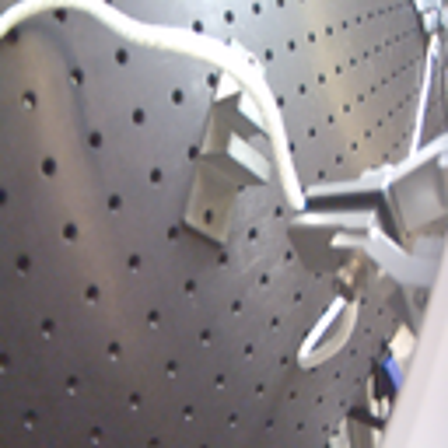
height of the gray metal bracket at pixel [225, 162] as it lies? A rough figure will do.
3 centimeters
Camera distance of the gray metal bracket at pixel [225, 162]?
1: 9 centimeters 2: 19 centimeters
2
